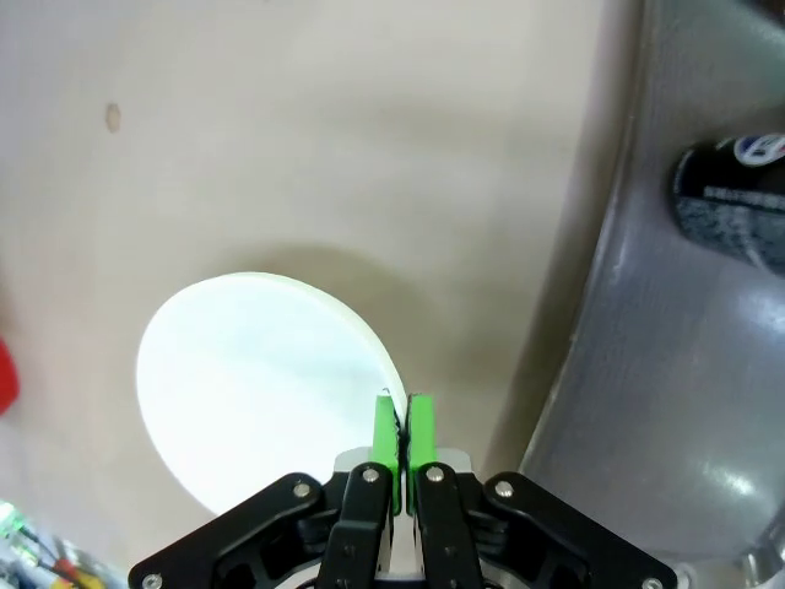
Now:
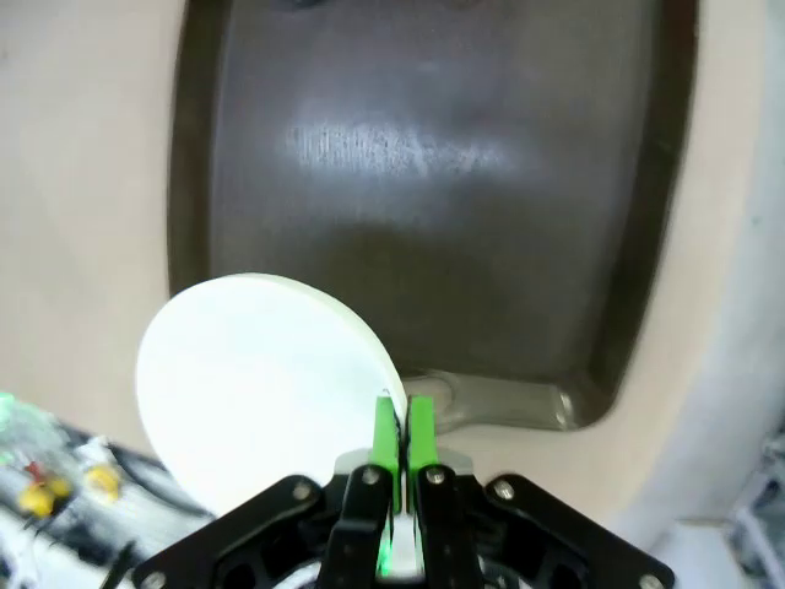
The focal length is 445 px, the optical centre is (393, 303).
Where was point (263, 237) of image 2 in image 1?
[593, 485]
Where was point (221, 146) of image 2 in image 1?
[581, 392]
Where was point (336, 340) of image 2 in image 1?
moved
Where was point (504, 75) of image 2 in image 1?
out of view
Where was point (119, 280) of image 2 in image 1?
hidden
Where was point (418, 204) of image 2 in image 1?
[731, 452]
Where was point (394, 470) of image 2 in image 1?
on the gripper
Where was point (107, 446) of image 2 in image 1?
hidden
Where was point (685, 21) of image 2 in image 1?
out of view
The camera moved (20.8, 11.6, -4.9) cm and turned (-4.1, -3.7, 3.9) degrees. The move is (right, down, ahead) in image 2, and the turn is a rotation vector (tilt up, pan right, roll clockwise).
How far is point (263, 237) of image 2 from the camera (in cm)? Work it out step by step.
Same point in image 1: (593, 485)
Lens distortion: too large to triangulate
Estimated depth ≈ 26.0 cm
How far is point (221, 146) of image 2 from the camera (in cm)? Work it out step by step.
Same point in image 1: (581, 392)
Lens distortion: too large to triangulate
Estimated depth ≈ 24.2 cm
